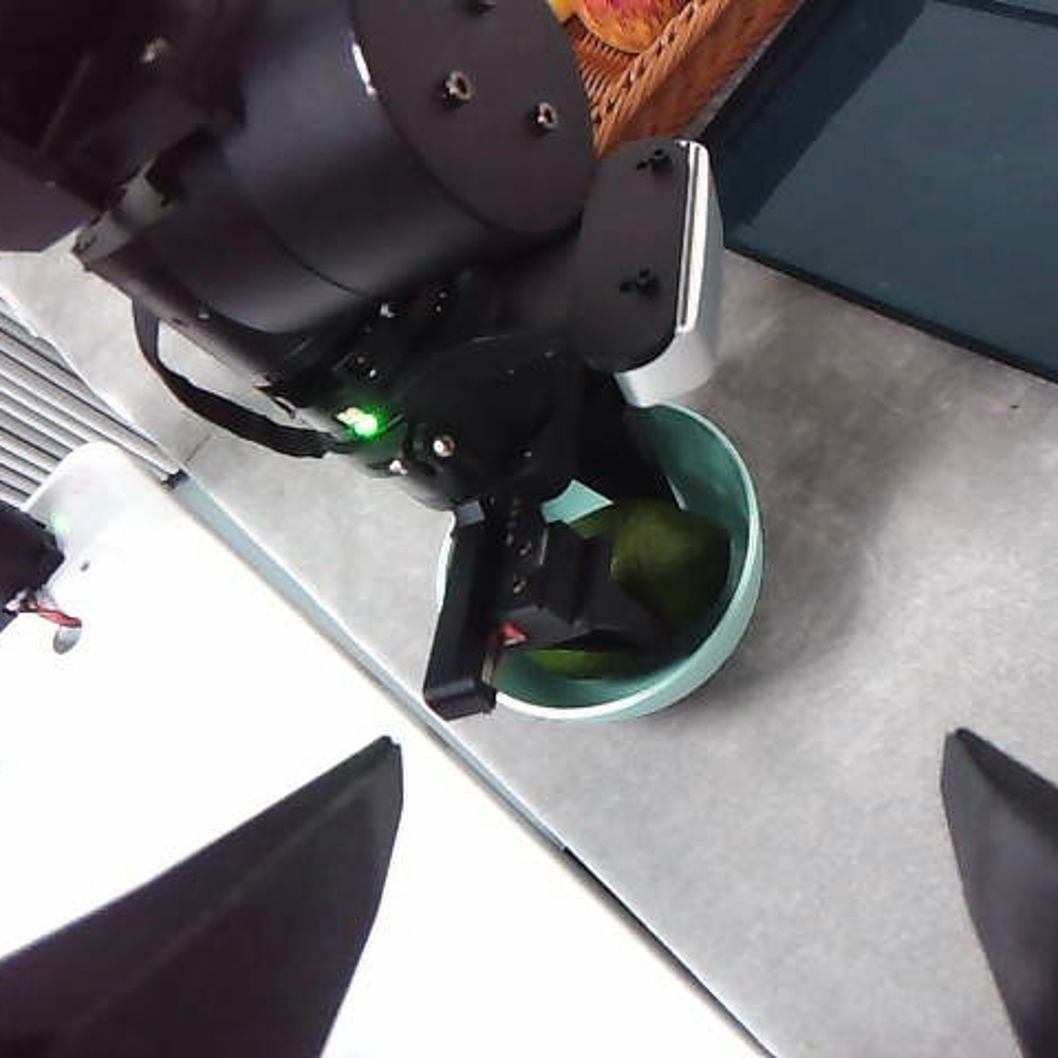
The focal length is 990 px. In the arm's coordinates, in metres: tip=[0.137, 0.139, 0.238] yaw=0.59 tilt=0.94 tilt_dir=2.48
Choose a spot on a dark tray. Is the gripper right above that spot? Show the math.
Dark tray: at (1052, 199)
Spot straight below the gripper: (954, 950)
Gap right in the image ≈ 0.073 m
Gap up in the image ≈ 0.269 m
Image right, in the arm's axes = (cos(yaw), sin(yaw)) = (cos(0.59), sin(0.59)) = (0.831, 0.556)
Image up, in the arm's axes = (-sin(yaw), cos(yaw)) = (-0.556, 0.831)
Move = gap right × image right + gap up × image up = 0.073 × (0.831, 0.556) + 0.269 × (-0.556, 0.831) = (-0.089, 0.264) m
Target = tip + move = (0.137, 0.139) + (-0.089, 0.264) = (0.048, 0.403) m
Distance to move = √((-0.089)² + 0.264²) = 0.279 m
Lined up (within 0.02 m)? 0.279 ≥ 0.02, so no
